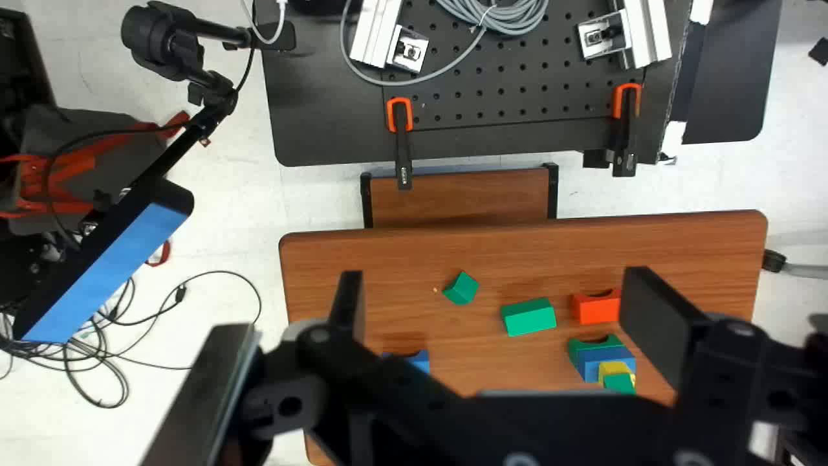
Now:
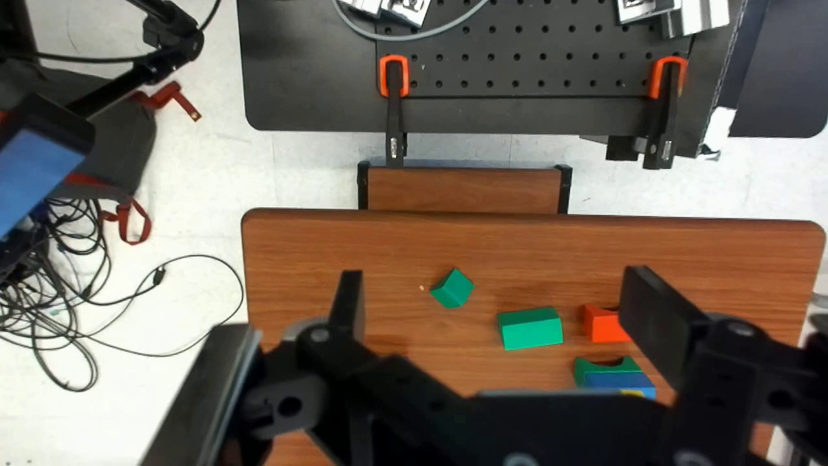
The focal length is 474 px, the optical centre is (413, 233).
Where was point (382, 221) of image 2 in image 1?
[398, 236]
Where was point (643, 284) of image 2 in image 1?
on the gripper
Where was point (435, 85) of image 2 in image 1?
[434, 119]
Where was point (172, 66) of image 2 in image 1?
[216, 122]
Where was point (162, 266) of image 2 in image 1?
[182, 285]
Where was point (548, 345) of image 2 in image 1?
[544, 329]
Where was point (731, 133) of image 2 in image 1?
[684, 141]
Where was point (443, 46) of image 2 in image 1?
[439, 86]
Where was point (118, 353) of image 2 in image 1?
[145, 368]
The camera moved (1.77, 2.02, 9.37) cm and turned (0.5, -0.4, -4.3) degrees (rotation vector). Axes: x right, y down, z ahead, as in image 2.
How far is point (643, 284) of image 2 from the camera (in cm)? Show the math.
Match in image 1: it moves with the camera, so can't triangulate
Depth by eye ≈ 14.6 cm
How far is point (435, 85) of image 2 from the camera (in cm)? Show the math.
Match in image 1: (434, 119)
Lens distortion: small
Corrected for the turn = (434, 119) rotated by (-0.5, 0.4, 4.3) degrees = (446, 125)
Parallax in y = 125 - 85 = 40 px
Pixels from centre = 125 - 233 = -108 px
Depth = (focal length · move down - pixels from centre · move ahead) / parallax = (474 · 2.02 - (-108) · 9.37) / 40 = (957.48 - (-1011.96)) / 40 = 1969.44 / 40 = 49.2 cm
